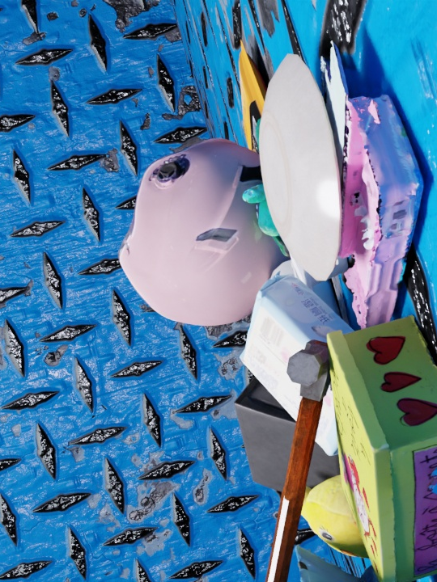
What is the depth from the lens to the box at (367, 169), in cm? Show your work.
Edges: (333, 43), (362, 328)
Real span across the line of sight: about 22.1 cm
Span in the image = sqrt((362 - 333)^2 + (328 - 43)^2) = 286 px
Focal length: about 740 px
Distance from the camera = focal length * real span / span in the image = 740 * 22.1 / 286 = 57.2 cm
